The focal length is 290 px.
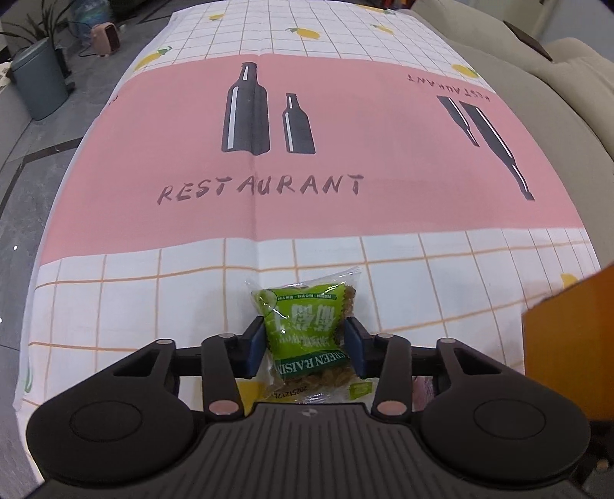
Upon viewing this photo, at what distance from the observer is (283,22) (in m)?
0.399

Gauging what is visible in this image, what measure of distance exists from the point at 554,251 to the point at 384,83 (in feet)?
0.957

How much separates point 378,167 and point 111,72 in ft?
5.241

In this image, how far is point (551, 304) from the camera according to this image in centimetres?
15.6

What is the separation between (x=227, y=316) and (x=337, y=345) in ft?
0.231

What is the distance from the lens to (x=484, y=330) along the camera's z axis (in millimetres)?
183

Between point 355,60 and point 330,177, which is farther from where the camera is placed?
point 355,60

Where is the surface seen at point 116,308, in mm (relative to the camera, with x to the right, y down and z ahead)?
(-132, 35, 162)

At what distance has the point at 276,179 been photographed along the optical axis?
0.219 meters

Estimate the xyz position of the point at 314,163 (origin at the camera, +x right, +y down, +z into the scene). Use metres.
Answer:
(0.005, -0.078, 0.232)

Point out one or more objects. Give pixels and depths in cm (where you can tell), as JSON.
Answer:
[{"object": "green raisin packet", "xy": [307, 330], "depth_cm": 13.9}, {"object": "sofa", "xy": [568, 85]}, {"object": "grey bin", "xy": [38, 81]}]

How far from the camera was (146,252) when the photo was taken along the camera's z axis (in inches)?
7.16

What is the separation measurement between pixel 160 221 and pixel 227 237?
0.056 metres

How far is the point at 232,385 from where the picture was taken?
70 mm

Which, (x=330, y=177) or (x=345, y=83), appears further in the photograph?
(x=345, y=83)

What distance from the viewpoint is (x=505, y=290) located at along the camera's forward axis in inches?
7.85

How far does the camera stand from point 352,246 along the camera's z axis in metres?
0.201

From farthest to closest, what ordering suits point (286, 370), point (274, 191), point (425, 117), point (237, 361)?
point (425, 117) > point (274, 191) > point (286, 370) > point (237, 361)
